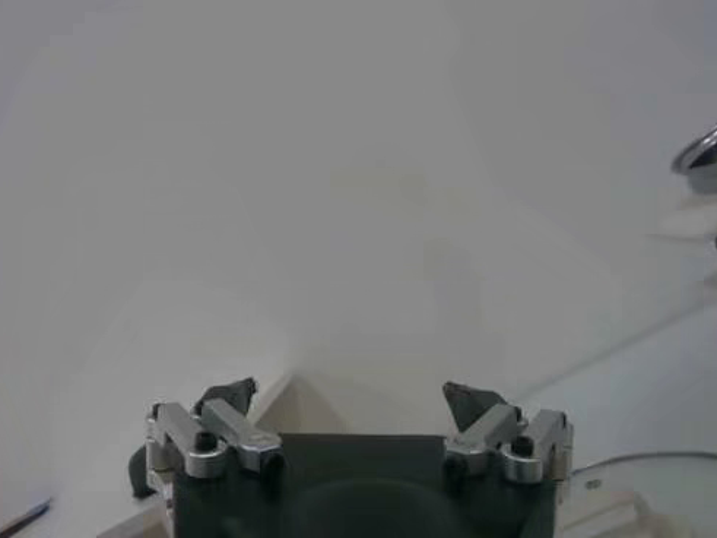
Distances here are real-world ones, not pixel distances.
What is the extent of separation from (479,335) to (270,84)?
1.459ft

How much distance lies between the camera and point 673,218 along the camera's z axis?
0.357 m

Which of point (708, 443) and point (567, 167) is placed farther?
point (567, 167)

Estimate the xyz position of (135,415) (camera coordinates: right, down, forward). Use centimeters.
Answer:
(-37.7, 24.7, 78.6)

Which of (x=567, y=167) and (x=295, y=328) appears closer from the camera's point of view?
(x=567, y=167)

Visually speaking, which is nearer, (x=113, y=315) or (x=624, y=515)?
(x=624, y=515)

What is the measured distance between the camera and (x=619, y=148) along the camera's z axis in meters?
0.607

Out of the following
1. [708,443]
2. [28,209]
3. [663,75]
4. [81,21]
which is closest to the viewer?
[708,443]

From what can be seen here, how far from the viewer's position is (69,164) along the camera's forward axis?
69.7cm

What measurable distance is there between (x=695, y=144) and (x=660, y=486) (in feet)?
0.950

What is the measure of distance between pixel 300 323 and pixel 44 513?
62.6 centimetres

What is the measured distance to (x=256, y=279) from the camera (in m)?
0.702

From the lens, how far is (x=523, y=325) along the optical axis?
26.19 inches

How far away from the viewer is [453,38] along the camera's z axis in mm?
602

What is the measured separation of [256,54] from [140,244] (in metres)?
0.325

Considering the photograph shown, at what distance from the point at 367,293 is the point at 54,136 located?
0.521 meters

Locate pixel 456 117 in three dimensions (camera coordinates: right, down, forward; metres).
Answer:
(0.124, -0.193, 0.621)

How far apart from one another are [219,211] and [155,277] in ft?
0.496

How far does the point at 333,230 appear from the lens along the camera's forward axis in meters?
0.671

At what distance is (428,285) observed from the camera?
671 mm

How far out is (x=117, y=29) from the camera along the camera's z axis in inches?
25.27

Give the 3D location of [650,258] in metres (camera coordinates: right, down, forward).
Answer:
(0.370, -0.014, 0.626)

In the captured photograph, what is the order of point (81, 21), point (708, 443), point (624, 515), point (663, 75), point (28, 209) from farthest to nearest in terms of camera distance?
point (28, 209)
point (81, 21)
point (663, 75)
point (708, 443)
point (624, 515)
